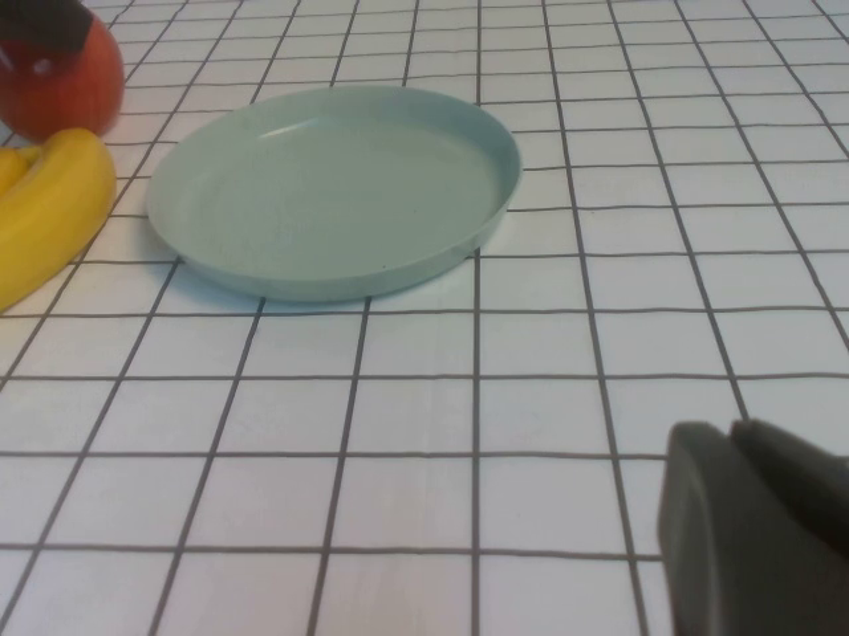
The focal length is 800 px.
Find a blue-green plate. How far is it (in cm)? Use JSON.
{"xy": [333, 186], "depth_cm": 42.4}
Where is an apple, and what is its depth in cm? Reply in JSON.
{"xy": [60, 80], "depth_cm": 42.3}
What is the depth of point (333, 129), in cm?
46.9
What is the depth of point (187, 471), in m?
0.287
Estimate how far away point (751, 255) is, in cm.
36.5
